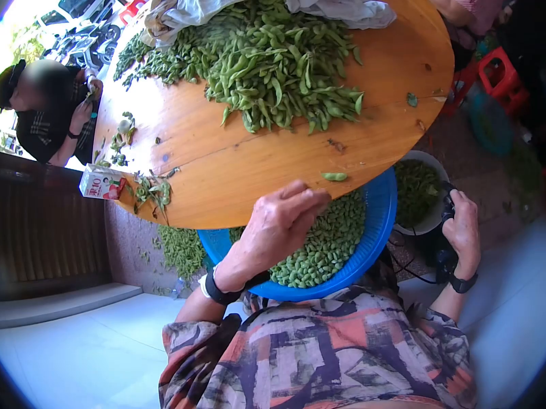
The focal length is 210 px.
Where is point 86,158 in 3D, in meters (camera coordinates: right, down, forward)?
(-0.864, -0.195, 0.658)

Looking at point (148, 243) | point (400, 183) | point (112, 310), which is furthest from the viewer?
point (148, 243)

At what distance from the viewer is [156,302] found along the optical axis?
112.5 cm

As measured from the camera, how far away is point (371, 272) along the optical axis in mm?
395

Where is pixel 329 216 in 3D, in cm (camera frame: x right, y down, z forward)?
(12.1, 2.7, 43.7)

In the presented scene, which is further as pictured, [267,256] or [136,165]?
[136,165]

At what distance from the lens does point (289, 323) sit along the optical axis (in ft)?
0.861

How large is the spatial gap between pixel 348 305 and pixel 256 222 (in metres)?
0.196

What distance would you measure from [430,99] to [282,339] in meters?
0.460

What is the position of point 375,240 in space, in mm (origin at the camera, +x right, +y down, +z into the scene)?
(186, 67, 344)

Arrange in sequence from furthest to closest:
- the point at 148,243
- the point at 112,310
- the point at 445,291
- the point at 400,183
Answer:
the point at 148,243 > the point at 112,310 > the point at 400,183 > the point at 445,291

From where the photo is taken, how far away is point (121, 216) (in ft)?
4.536

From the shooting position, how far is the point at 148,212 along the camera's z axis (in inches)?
15.00

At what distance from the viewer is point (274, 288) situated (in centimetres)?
40.2

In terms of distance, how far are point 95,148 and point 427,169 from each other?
117.8cm

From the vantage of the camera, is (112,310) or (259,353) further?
(112,310)

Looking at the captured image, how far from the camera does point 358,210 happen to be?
44.7cm

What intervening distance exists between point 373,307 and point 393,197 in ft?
0.616

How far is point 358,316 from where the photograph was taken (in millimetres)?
250

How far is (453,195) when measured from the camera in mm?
265

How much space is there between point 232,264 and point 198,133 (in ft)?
0.819

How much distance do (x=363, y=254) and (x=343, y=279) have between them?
2.34 inches
